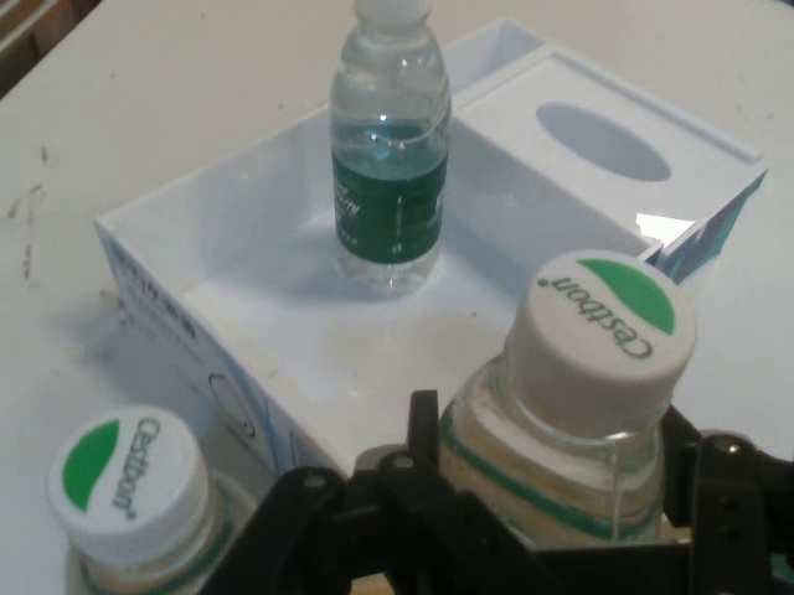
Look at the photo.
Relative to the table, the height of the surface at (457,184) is 3.6 centimetres.
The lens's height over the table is 33.7 centimetres.
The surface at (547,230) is 4.4 centimetres above the table.
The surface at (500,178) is 6.0 centimetres above the table.
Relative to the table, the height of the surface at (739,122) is 0.0 centimetres.
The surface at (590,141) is 6.3 centimetres above the table.
